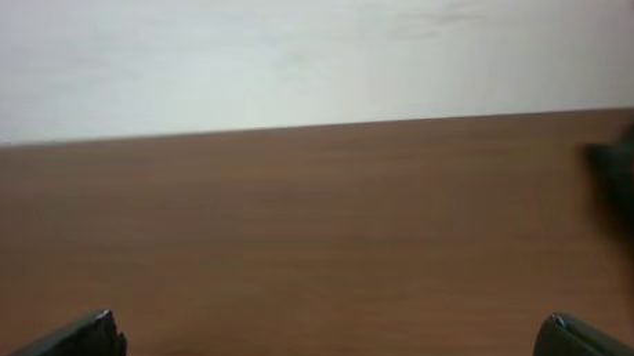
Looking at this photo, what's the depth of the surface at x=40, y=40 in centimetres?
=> approximately 60.3 centimeters
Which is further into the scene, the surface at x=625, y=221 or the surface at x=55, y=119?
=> the surface at x=55, y=119
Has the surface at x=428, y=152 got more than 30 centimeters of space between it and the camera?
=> yes
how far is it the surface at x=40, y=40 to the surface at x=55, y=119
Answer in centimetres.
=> approximately 11.5 centimeters
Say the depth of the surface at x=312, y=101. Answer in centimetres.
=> approximately 61.6 centimeters
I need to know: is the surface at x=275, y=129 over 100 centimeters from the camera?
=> no
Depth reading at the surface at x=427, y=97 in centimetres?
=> approximately 59.8 centimeters
